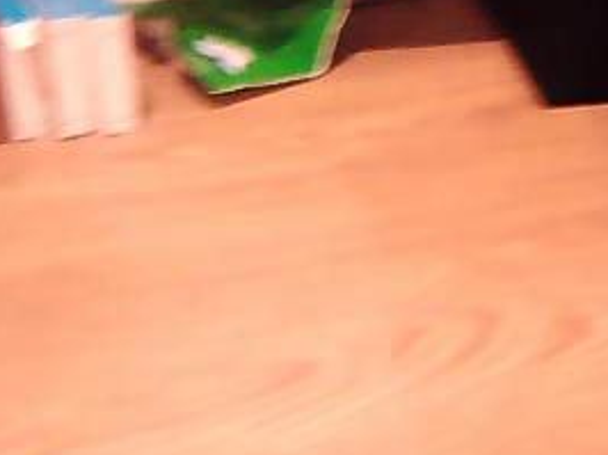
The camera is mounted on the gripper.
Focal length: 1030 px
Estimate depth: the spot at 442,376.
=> roughly 31.6 cm
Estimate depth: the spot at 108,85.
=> roughly 46.9 cm
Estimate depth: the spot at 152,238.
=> roughly 40.0 cm
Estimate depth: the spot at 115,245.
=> roughly 39.9 cm
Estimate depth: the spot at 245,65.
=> roughly 51.2 cm
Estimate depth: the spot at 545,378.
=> roughly 31.0 cm
